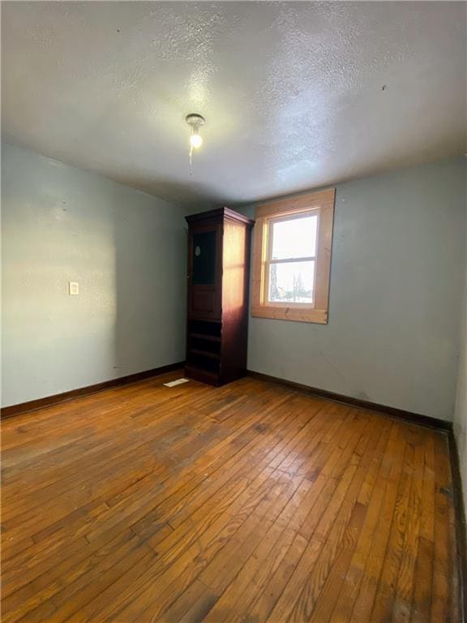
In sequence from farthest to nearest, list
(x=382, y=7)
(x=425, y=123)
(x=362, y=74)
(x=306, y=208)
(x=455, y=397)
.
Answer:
(x=306, y=208) > (x=455, y=397) > (x=425, y=123) > (x=362, y=74) > (x=382, y=7)

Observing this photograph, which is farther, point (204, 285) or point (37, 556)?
point (204, 285)

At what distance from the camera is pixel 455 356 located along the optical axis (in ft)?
6.84

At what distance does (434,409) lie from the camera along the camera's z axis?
217cm

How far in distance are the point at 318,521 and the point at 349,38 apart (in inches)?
90.9

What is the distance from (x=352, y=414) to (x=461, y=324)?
1186 mm

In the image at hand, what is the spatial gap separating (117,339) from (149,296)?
0.68 meters

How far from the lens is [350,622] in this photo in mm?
853

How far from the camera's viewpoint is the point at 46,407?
2.36m

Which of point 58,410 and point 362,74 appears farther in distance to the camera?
point 58,410

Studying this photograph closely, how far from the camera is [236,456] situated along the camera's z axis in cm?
172

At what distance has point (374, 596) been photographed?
3.05 feet

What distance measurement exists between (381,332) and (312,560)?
6.43 feet

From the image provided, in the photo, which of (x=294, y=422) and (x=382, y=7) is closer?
(x=382, y=7)

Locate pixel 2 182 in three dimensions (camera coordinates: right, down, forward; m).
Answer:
(-1.91, -1.07, 2.06)

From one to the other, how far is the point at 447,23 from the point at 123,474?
110 inches

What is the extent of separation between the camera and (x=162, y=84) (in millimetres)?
1430

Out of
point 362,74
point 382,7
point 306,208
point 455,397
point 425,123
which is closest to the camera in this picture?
point 382,7

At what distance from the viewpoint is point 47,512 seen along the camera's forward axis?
1250 mm

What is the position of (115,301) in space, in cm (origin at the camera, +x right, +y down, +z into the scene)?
(-138, -12, 291)

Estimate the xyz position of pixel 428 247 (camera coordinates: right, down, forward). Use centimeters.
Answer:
(171, -57, 219)

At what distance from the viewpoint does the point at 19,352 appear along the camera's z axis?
7.24 ft

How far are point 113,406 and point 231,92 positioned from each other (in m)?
2.68
